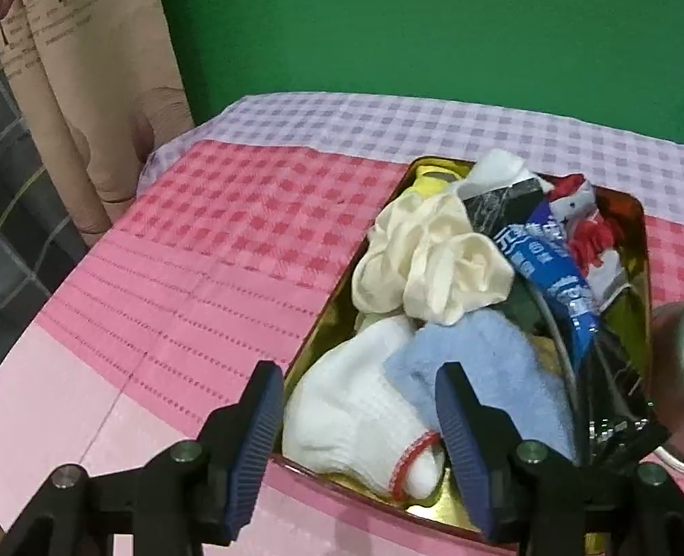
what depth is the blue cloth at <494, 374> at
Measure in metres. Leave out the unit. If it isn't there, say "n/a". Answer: 0.16
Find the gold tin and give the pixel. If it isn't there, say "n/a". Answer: <629, 319>
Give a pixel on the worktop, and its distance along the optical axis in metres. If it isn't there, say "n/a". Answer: <173, 279>, 0.34 meters
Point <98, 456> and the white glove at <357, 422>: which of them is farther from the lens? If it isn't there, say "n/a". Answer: point <98, 456>
